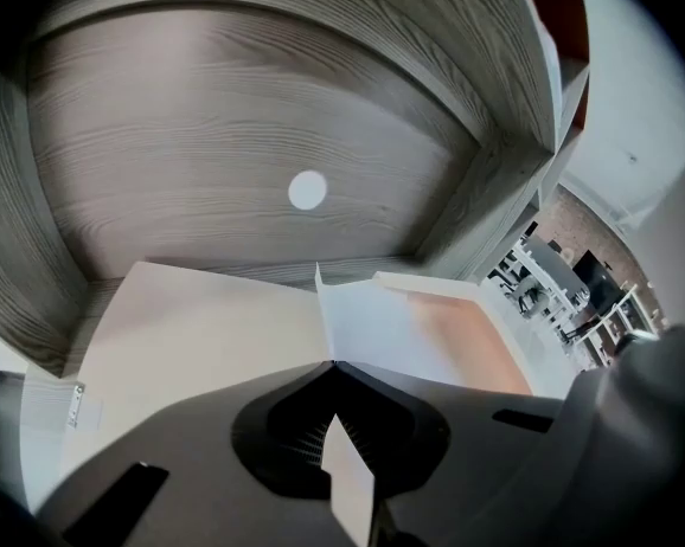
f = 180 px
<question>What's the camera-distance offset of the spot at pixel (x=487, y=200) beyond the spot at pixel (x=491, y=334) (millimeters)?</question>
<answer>Approx. 43 millimeters</answer>
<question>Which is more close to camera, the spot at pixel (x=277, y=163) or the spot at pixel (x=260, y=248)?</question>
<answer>The spot at pixel (x=277, y=163)</answer>
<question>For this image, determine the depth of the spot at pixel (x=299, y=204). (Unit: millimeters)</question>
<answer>Approx. 207 millimeters</answer>
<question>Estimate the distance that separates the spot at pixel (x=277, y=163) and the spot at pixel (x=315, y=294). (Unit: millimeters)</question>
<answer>Approx. 160 millimeters</answer>
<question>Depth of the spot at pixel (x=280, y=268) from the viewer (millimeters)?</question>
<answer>Approx. 253 millimeters</answer>
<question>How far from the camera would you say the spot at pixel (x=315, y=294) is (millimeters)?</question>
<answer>Approx. 230 millimeters</answer>
